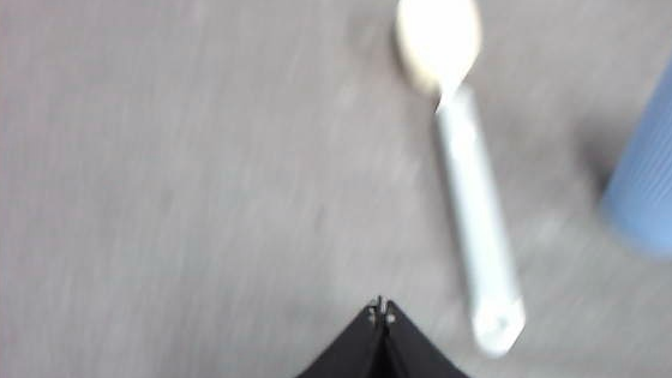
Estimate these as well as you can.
[request] Estimate how much forward motion is left before the fingertips come level with the handle seen at 498,317.
A) 11.3 cm
B) 24.1 cm
[reply] A) 11.3 cm
[request] Is the handle seen at 498,317 sitting left or right of the fingertips?
A) left
B) right
[reply] B) right
